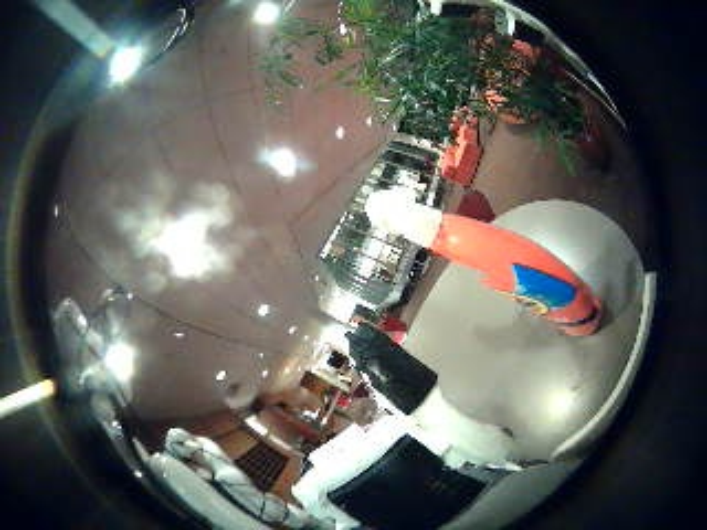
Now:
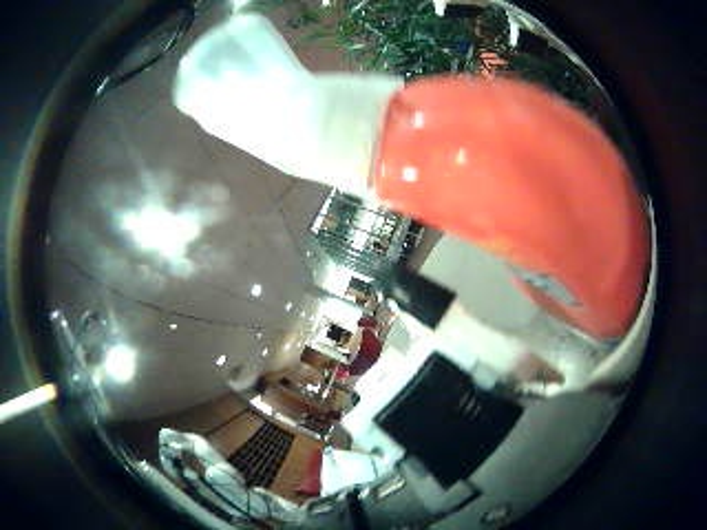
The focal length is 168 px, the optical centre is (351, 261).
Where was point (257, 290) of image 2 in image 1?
[263, 309]
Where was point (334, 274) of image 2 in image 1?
[339, 301]
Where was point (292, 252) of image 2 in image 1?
[300, 275]
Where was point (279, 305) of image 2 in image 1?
[282, 327]
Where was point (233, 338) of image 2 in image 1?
[234, 355]
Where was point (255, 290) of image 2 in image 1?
[261, 309]
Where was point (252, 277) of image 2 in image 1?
[259, 295]
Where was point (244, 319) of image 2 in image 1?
[246, 337]
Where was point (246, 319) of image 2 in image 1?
[248, 337]
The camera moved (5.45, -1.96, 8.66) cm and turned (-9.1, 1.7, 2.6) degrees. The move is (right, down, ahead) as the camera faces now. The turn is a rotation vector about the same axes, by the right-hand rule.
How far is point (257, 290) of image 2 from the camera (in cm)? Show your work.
Same point in image 1: (263, 309)
Lens distortion: too large to triangulate
Estimated depth ≈ 317.4 cm
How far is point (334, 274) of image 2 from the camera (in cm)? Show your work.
Same point in image 1: (339, 301)
Lens distortion: small
Without the rotation = (339, 301) rotated by (9.1, -1.7, -2.6) degrees = (336, 274)
Shift in x = 336 - 334 = 2 px, too small to triangulate
Estimated depth ≈ 637.2 cm
